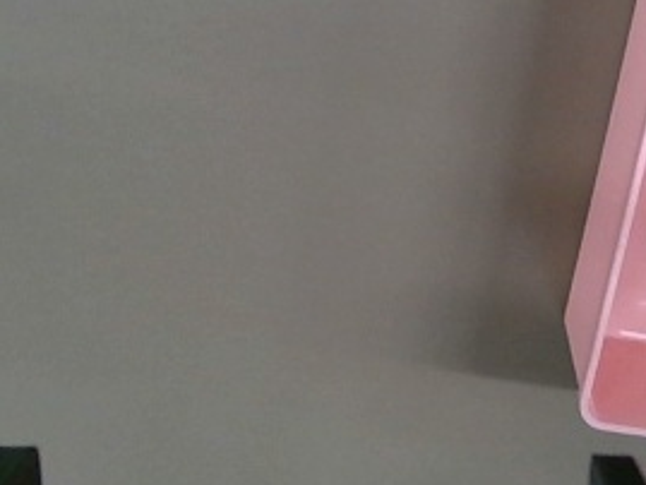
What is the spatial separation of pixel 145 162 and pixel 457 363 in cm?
23.3

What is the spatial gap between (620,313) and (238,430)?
0.843ft

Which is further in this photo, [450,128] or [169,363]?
[169,363]

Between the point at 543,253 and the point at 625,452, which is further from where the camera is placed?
the point at 625,452

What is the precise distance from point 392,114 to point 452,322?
5.51 inches

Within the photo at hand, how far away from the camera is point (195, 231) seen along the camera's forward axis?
1.904ft

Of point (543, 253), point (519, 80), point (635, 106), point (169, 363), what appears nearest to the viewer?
point (635, 106)

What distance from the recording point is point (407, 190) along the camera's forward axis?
0.563m

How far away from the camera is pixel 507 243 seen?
57.1 centimetres

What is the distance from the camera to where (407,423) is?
61.8cm

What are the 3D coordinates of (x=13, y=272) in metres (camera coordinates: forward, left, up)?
(0.597, 0.192, -0.017)

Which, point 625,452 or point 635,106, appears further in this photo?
point 625,452

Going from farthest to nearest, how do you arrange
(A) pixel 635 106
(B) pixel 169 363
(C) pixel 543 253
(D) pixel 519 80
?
(B) pixel 169 363 → (C) pixel 543 253 → (D) pixel 519 80 → (A) pixel 635 106

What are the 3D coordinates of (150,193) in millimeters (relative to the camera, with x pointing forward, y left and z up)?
(573, 104, 31)

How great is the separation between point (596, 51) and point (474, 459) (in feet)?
0.912

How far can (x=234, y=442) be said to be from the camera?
2.068 feet

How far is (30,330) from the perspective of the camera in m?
0.610

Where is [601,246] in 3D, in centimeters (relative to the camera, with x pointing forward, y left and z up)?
(50.5, -15.3, -0.2)

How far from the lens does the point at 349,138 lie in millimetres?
554

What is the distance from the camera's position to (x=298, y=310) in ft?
1.952

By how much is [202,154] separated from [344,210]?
92 mm

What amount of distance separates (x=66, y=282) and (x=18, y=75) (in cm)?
13.2

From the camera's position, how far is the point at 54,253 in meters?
0.591
